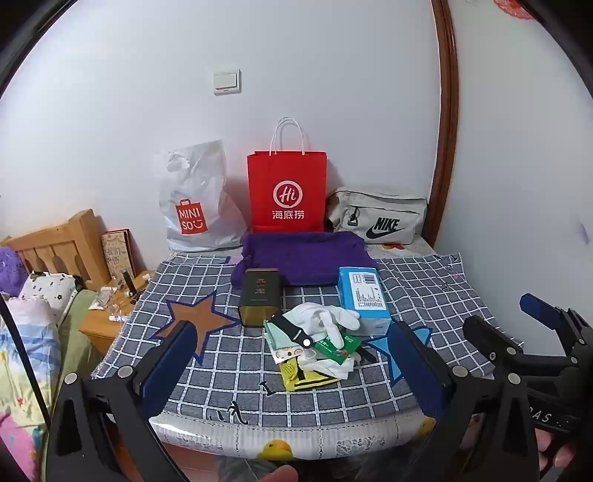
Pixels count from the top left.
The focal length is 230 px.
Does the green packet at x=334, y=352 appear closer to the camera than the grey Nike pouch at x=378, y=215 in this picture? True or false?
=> true
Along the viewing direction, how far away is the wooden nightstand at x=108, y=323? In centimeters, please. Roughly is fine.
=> 59 cm
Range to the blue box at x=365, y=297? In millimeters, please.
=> 432 mm
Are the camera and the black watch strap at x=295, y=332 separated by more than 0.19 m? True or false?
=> true
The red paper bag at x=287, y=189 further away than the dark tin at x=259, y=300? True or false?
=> true
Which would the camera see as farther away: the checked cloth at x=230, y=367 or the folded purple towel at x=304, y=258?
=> the folded purple towel
